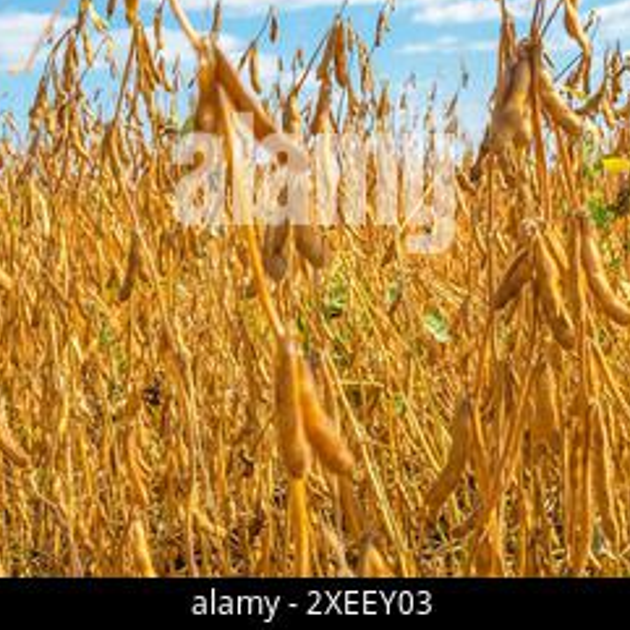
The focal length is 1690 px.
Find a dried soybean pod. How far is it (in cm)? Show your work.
Location: (291, 411)
Opposite edges: (283, 341), (296, 477)
Span in pixels = sqrt((296 - 283)**2 + (477 - 341)**2) = 137 px
Physical span ~ 4.8 cm
Depth = focal length * physical span / span in pixels = 1690 * 4.8 / 137 = 59.2 cm
